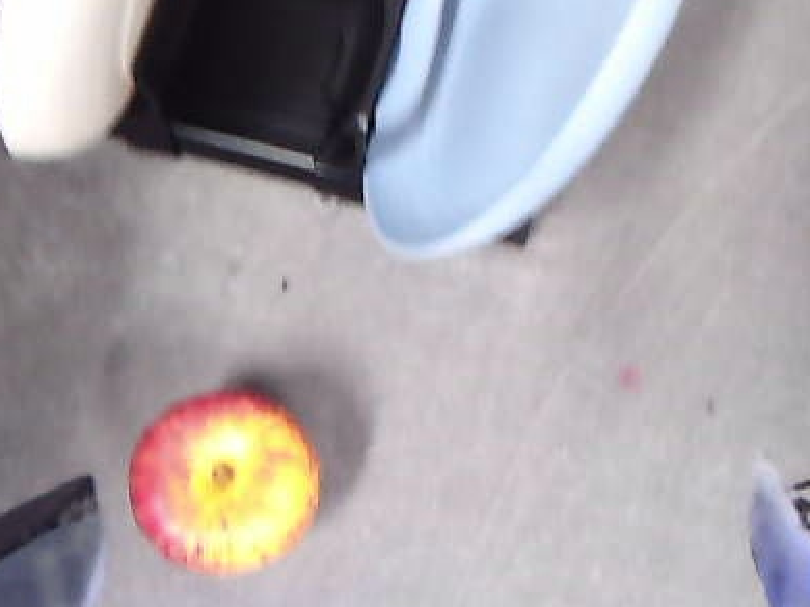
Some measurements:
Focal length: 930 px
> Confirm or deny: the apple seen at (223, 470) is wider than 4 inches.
No
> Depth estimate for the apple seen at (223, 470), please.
It's 13.7 inches away.
